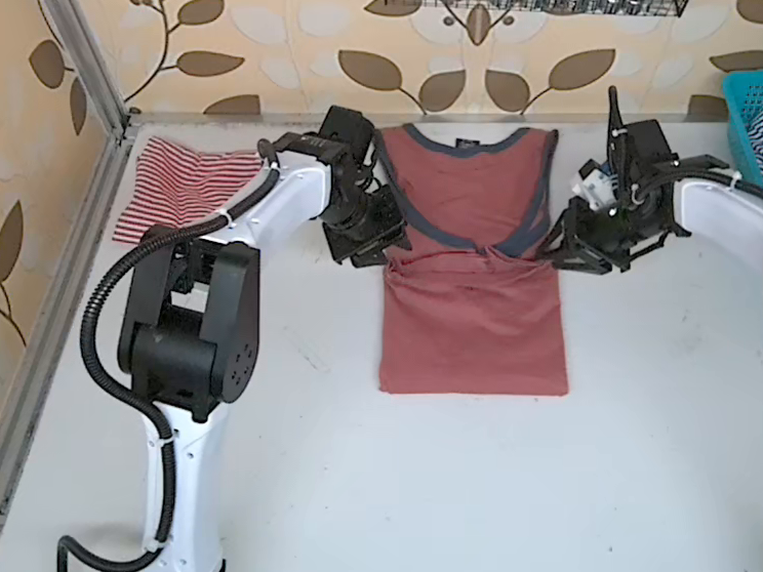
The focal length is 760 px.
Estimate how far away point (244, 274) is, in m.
0.56
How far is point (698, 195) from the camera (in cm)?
74.4
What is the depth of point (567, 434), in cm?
91.6
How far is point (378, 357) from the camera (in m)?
0.95
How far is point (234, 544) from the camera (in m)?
0.89
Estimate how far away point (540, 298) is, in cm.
100.2
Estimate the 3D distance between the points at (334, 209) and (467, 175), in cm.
35.7
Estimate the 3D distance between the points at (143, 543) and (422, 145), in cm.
70.4
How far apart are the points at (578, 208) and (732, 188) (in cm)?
24.0
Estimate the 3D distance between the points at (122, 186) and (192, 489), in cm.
65.8
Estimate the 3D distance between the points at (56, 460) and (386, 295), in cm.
43.4
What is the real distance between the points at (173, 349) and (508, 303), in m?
0.51
